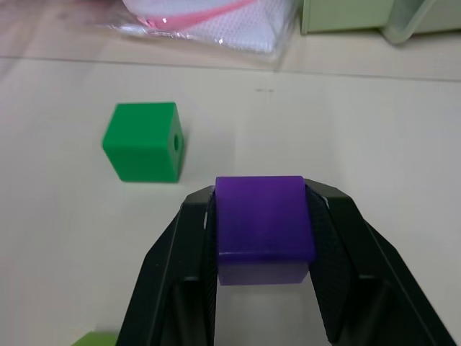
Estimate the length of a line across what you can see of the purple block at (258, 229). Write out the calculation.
True size ≈ 2.7 cm
Endpoints: (217, 231), (312, 228)
Size in pixels = sqrt((312 - 217)^2 + (231 - 228)^2) = 95 px
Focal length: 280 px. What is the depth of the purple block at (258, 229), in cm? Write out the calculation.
Depth = focal length * true size / size in pixels = 280 * 2.7 / 95 = 8.0 cm
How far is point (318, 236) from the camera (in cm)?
7.7
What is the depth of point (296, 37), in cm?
22.5
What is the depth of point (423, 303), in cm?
5.8
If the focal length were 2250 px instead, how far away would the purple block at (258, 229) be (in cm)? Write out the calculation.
Depth = focal length * true size / size in pixels = 2250 * 2.7 / 95 = 63.9 cm
